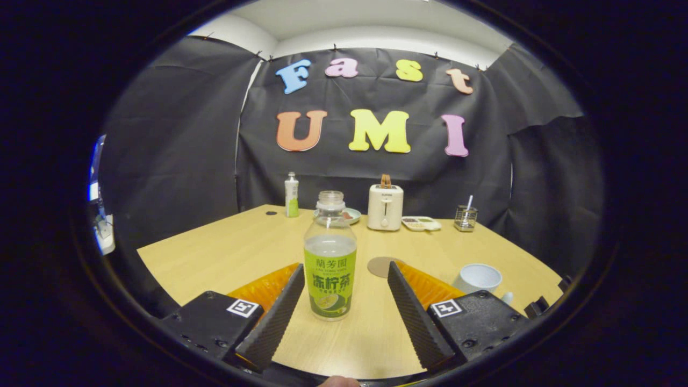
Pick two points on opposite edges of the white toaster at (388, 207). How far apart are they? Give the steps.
Physical span: about 11.9 cm
Edge pixels: (368, 206), (402, 208)
Span in pixels = sqrt((402 - 368)^2 + (208 - 206)^2) = 34 px
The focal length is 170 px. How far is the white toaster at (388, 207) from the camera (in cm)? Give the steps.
Distance from the camera = focal length * physical span / span in pixels = 170 * 11.9 / 34 = 59.5 cm
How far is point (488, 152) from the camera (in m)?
0.771
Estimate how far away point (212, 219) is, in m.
0.716
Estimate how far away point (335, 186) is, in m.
0.882
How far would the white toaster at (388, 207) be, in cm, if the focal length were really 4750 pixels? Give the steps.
Distance from the camera = focal length * physical span / span in pixels = 4750 * 11.9 / 34 = 1662.5 cm
